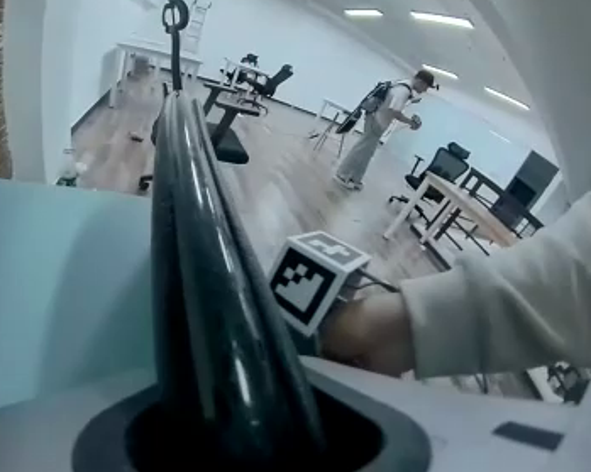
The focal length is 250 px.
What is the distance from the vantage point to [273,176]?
8.590 ft

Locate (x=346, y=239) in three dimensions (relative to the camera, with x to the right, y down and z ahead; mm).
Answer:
(444, 30, 2253)

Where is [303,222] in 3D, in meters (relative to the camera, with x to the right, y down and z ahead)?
(0.073, -0.113, 2.147)

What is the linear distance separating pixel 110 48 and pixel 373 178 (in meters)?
4.361

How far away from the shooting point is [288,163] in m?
3.153

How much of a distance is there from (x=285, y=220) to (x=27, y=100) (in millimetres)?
1817

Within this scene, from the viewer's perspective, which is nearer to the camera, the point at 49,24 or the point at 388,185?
the point at 49,24

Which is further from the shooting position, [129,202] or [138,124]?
[138,124]

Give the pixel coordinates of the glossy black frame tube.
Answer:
(207,279)

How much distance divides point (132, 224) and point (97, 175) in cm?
166.7

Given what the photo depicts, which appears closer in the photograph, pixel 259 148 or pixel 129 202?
pixel 129 202

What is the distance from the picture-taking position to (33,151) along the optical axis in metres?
0.819

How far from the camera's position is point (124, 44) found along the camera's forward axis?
78.50 inches

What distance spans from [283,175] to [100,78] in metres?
2.429

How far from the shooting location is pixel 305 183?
9.378 feet

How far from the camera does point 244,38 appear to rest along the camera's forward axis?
5.397 m

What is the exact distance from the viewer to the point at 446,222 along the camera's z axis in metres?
3.043

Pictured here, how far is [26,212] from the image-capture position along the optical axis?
0.660ft
